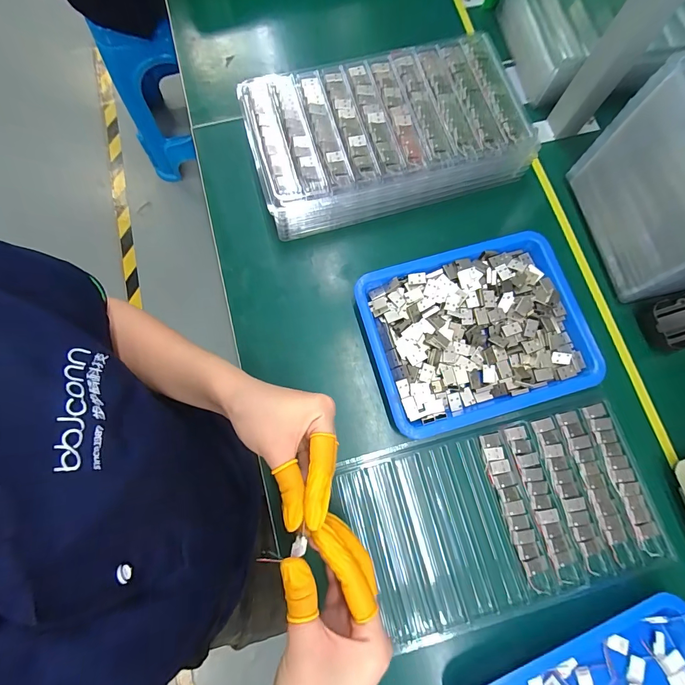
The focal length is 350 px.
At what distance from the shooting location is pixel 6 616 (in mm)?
145

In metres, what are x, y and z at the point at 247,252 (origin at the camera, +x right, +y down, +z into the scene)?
(-0.107, -0.101, 0.398)

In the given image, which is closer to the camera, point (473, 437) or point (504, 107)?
point (473, 437)

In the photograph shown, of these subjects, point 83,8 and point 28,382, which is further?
point 83,8

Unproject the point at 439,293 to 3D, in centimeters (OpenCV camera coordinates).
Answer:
(10.1, -5.1, 36.7)

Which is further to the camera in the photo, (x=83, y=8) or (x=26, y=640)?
(x=83, y=8)

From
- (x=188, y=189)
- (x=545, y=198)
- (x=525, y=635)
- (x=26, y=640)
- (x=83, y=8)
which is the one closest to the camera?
(x=26, y=640)

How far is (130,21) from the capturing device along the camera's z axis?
866 millimetres

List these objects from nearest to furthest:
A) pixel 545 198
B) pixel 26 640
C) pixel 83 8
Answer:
pixel 26 640 < pixel 545 198 < pixel 83 8

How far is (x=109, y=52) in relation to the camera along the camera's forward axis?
950 millimetres

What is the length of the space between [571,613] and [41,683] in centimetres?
38.7

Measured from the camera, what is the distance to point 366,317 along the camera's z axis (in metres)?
0.369

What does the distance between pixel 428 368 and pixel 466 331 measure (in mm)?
58

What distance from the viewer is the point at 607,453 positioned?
13.63 inches

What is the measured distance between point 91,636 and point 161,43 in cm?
123.2

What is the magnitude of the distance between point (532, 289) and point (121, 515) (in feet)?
1.329

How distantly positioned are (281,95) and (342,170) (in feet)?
0.365

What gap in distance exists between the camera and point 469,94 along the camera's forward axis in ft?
1.284

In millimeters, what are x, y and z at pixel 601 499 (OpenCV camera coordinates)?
(246, 149, 335)

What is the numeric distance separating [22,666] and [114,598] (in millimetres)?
49

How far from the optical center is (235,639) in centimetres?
46.9

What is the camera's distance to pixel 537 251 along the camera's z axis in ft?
1.272

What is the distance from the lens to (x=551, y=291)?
0.364 meters
